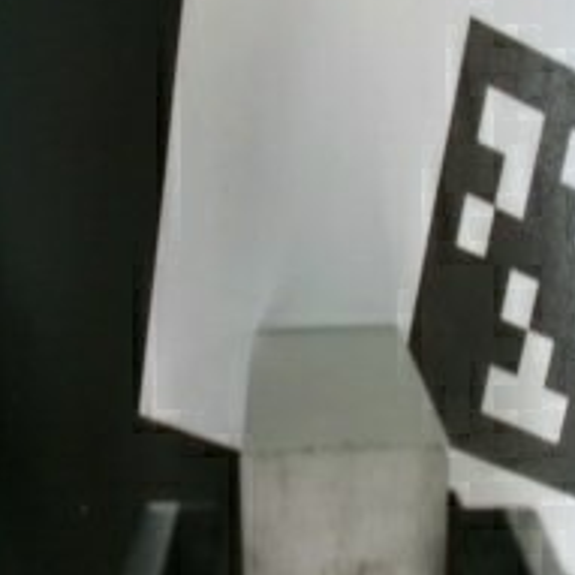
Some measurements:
pixel (188, 383) depth from viewpoint	10.1 centimetres
spatial distance pixel (31, 507) to pixel (188, 383)	3.8 centimetres
depth of pixel (392, 103)	9.3 centimetres
